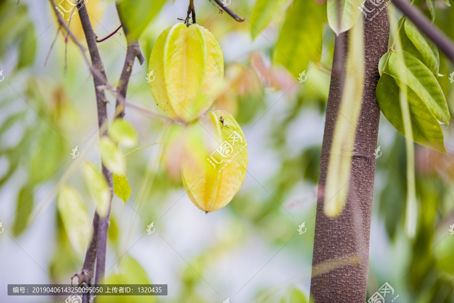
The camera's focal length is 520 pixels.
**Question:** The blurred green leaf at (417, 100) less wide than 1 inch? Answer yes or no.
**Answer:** No

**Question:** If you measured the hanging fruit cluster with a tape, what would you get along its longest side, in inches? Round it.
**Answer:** 6 inches

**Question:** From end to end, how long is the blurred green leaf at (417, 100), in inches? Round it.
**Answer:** 4 inches

